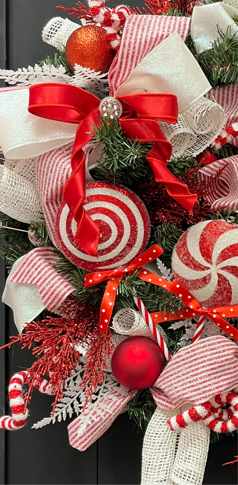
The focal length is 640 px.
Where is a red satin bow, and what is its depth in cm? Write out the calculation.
Position in the image: (131, 128)
Edges: (51, 84), (190, 211)
Apparent size = √((190 - 51)² + (211 - 84)²) = 188 px
Actual size ≈ 23.1 cm
Depth = focal length × actual size / apparent size = 640 × 23.1 / 188 = 78.6 cm
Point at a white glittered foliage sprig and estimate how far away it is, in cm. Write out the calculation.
Position in the image: (79, 396)
Edges: (33, 426), (112, 375)
Apparent size = √((112 - 33)² + (426 - 375)²) = 94 px
Actual size ≈ 13.5 cm
Depth = focal length × actual size / apparent size = 640 × 13.5 / 94 = 91.9 cm
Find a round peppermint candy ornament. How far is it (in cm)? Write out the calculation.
Position in the image: (111, 224)
Edges: (66, 256), (142, 203)
Apparent size = √((142 - 66)² + (256 - 203)²) = 93 px
Actual size ≈ 11.8 cm
Depth = focal length × actual size / apparent size = 640 × 11.8 / 93 = 81.2 cm
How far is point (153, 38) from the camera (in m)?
0.789
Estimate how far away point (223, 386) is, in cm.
79.0
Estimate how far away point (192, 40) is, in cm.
85.6
